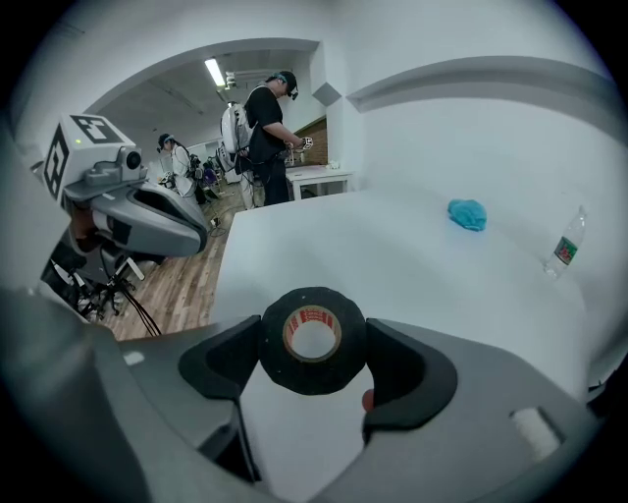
3D dist the tape near 295,372 to the point at 374,277 (millimetres) ... 199
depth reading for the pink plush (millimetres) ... Pink plush not visible
estimated 3D distance, the point at 329,173 to the point at 376,175 (millimetres) ... 425
